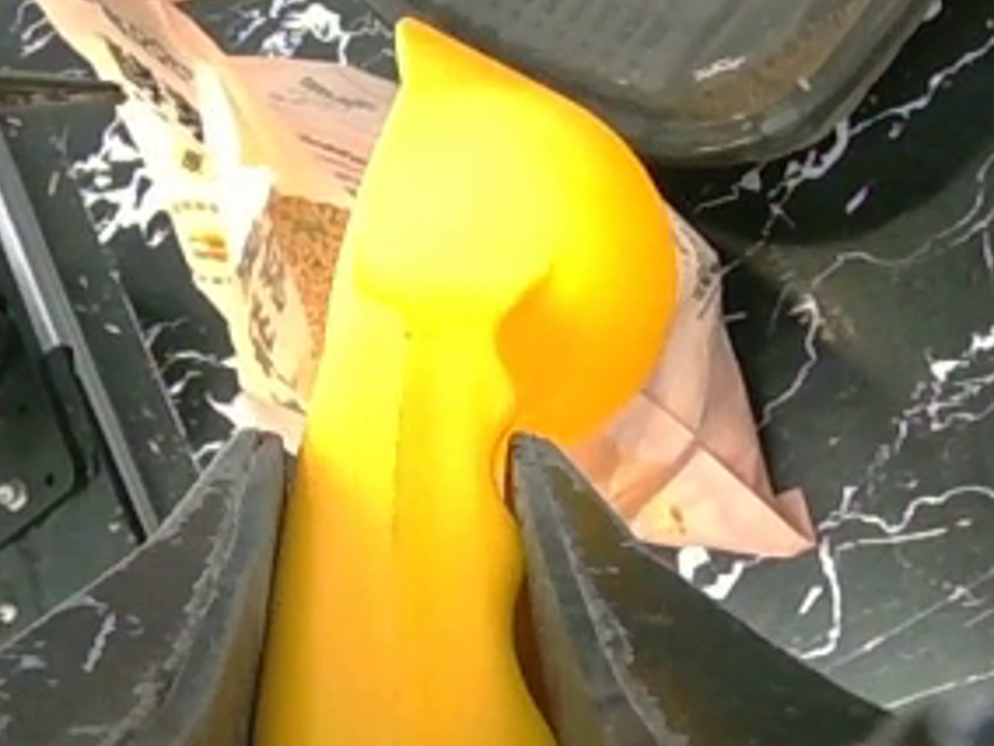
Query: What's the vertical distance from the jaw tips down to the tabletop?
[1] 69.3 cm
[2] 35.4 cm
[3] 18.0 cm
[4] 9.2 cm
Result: 2
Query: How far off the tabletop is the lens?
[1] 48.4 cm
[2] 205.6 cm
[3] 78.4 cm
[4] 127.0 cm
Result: 1
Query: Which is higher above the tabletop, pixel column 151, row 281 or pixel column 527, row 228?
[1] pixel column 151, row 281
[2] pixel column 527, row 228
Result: 2
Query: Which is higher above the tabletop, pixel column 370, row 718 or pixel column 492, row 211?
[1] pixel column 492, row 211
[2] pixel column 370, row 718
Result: 2
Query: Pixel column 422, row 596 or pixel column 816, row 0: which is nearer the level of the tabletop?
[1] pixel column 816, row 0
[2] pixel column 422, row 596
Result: 1
